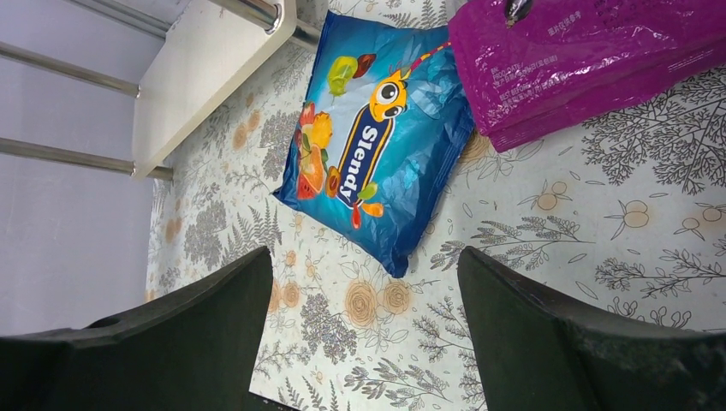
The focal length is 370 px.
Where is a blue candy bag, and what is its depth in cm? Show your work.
Position in the image: (384, 128)
Opposite edges: (349, 239), (412, 29)
Size in pixels = √((412 - 349)² + (239 - 29)²) = 219 px
Real size ≈ 17.9 cm
Depth = focal length × real size / size in pixels = 370 × 17.9 / 219 = 30.2 cm
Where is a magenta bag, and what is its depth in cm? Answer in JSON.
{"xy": [586, 57], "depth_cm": 17.0}
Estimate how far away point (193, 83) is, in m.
0.507
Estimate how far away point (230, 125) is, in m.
0.555
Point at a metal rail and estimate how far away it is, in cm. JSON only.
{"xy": [28, 150], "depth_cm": 55.7}
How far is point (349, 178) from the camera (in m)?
0.298
